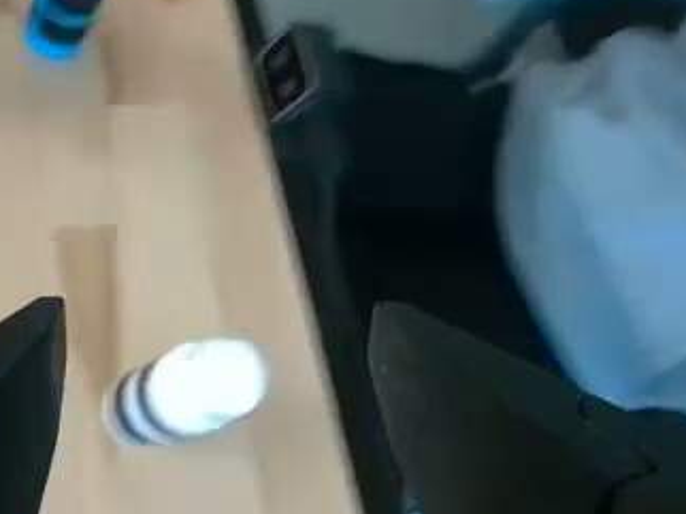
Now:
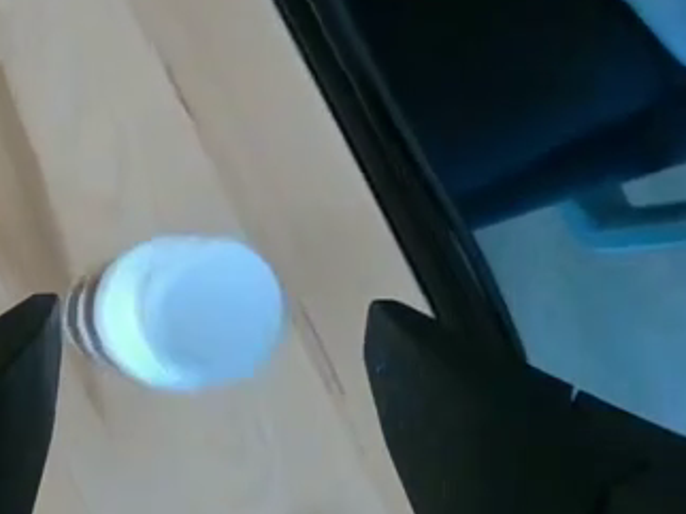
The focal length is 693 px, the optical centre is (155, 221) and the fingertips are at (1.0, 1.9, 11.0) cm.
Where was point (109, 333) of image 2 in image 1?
[134, 414]
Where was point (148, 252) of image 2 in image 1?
[176, 352]
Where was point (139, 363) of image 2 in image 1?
[154, 431]
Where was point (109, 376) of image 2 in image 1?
[123, 453]
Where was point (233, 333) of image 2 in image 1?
[230, 405]
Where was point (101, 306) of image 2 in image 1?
[132, 394]
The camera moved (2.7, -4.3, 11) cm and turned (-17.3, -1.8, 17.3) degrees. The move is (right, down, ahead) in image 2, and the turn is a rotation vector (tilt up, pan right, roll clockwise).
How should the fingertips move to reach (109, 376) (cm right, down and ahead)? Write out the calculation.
Match in image 1: (123, 453)
Lens distortion: small
Corrected for the turn = (123, 453) rotated by (17.3, 1.8, -17.3) degrees = (182, 235)
Shift in y = 235 - 376 = -141 px
Pixels from centre = 235 - 221 = 14 px
Depth = (focal length × move down - pixels from centre × move ahead) / shift = (693 × (-4.3) - 14 × 11) / (-141) = (-2979.9 - 154) / (-141) = -3133.9 / (-141) = 22.2 cm
Right of the camera = (x - centre x) × depth / focal length = (109 - 155) × 22.2 / 693 = -1.5 cm
Down from the camera = (y - centre y) × depth / focal length = (376 - 221) × 22.2 / 693 = 5.0 cm
Offset = (right, down, depth) - fingertips = (-1.5, 5.0, 22.2) - (1.0, 1.9, 11.0) = (-2.5, 3.1, 11.2) cm
Between the fingers? no
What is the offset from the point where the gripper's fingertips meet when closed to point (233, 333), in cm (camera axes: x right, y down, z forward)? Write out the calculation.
Match in image 1: (230, 405)
Lens distortion: small
Corrected for the turn = (230, 405) rotated by (17.3, 1.8, -17.3) degrees = (269, 162)
Shift in y = 162 - 333 = -171 px
Pixels from centre = 162 - 221 = -59 px
Depth = (focal length × move down - pixels from centre × move ahead) / shift = (693 × (-4.3) - (-59) × 11) / (-171) = (-2979.9 - (-649)) / (-171) = -2330.9 / (-171) = 13.6 cm
Right of the camera = (x - centre x) × depth / focal length = (233 - 155) × 13.6 / 693 = 1.5 cm
Down from the camera = (y - centre y) × depth / focal length = (333 - 221) × 13.6 / 693 = 2.2 cm
Offset = (right, down, depth) - fingertips = (1.5, 2.2, 13.6) - (1.0, 1.9, 11.0) = (0.5, 0.3, 2.6) cm
Between the fingers? no
